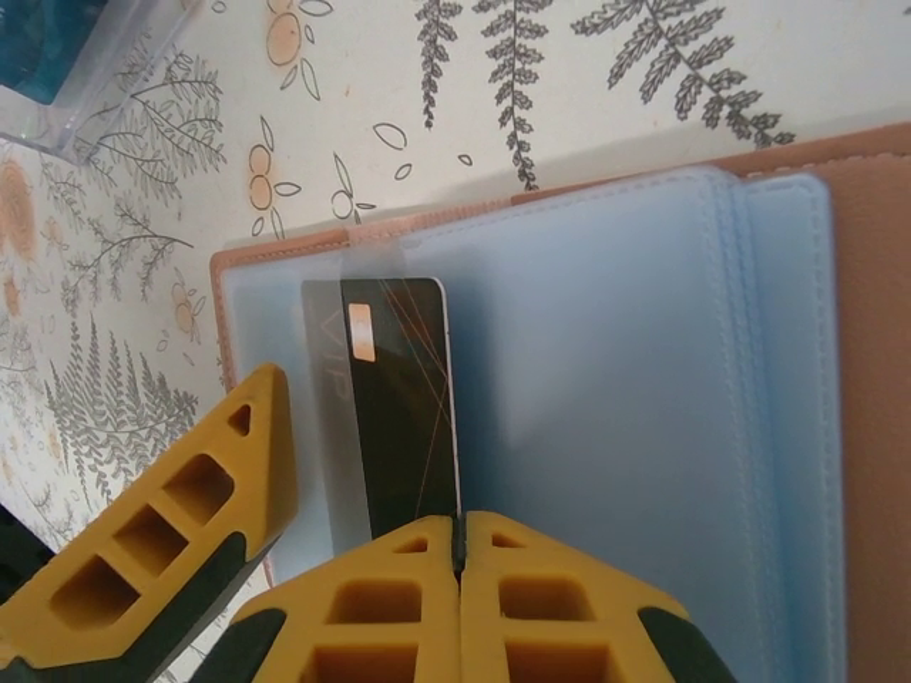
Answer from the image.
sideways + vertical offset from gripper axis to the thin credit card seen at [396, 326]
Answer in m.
left by 0.011 / up by 0.029

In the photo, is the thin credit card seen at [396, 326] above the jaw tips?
yes

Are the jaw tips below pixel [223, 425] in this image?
yes

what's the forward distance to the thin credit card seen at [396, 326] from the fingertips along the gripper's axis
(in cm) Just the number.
2.3

